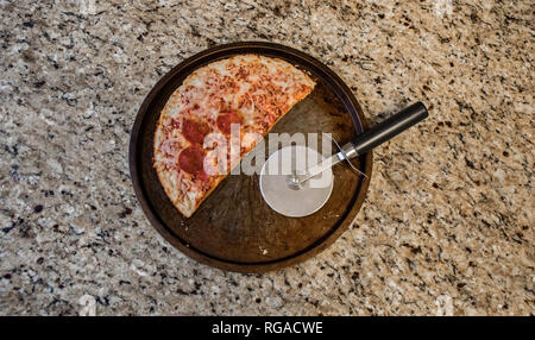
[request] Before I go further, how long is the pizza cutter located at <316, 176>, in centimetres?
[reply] ~26.6 centimetres.
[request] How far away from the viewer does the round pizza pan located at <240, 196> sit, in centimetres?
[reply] ~81.0 centimetres.
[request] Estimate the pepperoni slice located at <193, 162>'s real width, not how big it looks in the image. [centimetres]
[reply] ~5.1 centimetres.
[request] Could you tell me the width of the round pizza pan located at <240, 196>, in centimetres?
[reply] ~33.3 centimetres.
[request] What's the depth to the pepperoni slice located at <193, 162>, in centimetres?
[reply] ~79.7 centimetres.
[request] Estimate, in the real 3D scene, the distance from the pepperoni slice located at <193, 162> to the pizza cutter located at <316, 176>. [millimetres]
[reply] ~177 millimetres.
